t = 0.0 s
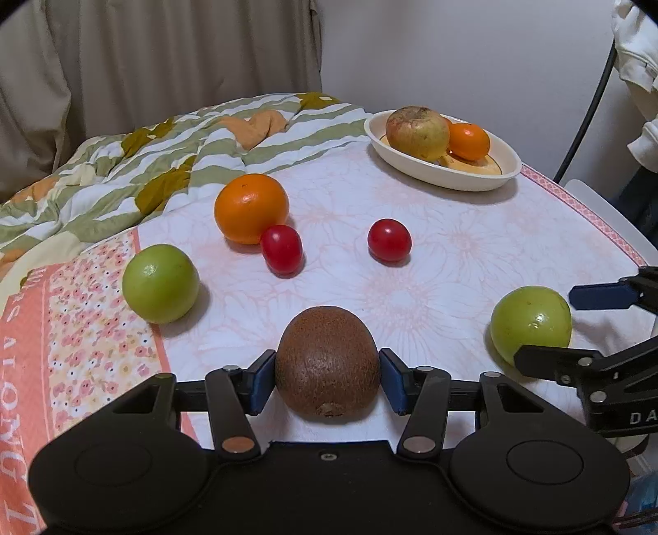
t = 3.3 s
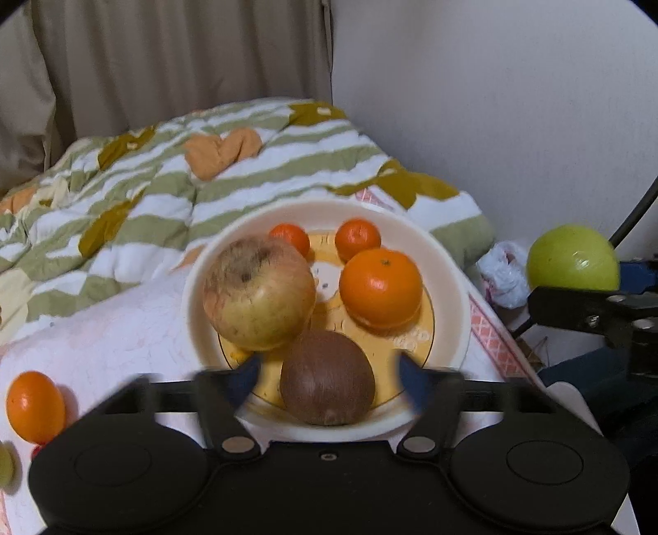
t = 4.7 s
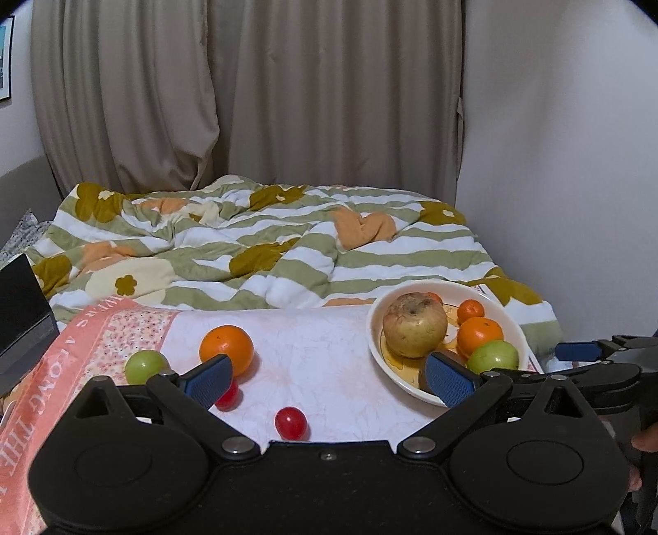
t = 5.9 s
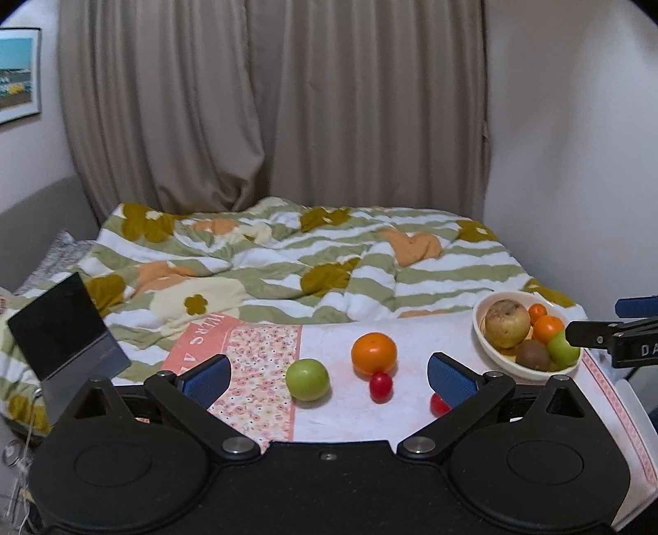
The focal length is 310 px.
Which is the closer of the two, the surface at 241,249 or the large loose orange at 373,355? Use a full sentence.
Looking at the surface at 241,249 and the large loose orange at 373,355, what sits nearer the lens is the large loose orange at 373,355.
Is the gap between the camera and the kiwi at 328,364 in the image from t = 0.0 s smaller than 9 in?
Yes.
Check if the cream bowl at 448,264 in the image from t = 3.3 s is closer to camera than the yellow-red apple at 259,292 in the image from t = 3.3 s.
No.
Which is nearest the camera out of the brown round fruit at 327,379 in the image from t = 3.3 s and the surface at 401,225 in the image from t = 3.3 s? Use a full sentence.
Between the brown round fruit at 327,379 in the image from t = 3.3 s and the surface at 401,225 in the image from t = 3.3 s, the one more in the foreground is the brown round fruit at 327,379 in the image from t = 3.3 s.
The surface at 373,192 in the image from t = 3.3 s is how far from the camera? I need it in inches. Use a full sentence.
From where the picture was taken, the surface at 373,192 in the image from t = 3.3 s is about 13.4 in away.
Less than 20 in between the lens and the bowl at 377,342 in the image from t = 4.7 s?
Yes.
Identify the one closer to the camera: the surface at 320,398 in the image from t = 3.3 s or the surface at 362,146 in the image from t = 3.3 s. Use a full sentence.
Between the surface at 362,146 in the image from t = 3.3 s and the surface at 320,398 in the image from t = 3.3 s, the nearer to the camera turns out to be the surface at 320,398 in the image from t = 3.3 s.
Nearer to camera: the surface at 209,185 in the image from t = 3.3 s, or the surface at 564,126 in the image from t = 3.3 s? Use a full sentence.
Between the surface at 209,185 in the image from t = 3.3 s and the surface at 564,126 in the image from t = 3.3 s, the one more in the foreground is the surface at 564,126 in the image from t = 3.3 s.
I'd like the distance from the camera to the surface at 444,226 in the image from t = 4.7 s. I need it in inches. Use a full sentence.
The photo places the surface at 444,226 in the image from t = 4.7 s at a depth of 39.7 in.
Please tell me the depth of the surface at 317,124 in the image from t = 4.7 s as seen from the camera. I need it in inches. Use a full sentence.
The surface at 317,124 in the image from t = 4.7 s sits 49.6 in from the camera.
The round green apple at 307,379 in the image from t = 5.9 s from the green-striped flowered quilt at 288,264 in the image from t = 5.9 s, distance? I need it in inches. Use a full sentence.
In the real scene, the round green apple at 307,379 in the image from t = 5.9 s and the green-striped flowered quilt at 288,264 in the image from t = 5.9 s are separated by 25.7 in, point to point.
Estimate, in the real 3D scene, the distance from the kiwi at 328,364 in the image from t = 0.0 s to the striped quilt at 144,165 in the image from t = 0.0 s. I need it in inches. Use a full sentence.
A string stretched from the kiwi at 328,364 in the image from t = 0.0 s to the striped quilt at 144,165 in the image from t = 0.0 s would measure 34.0 in.
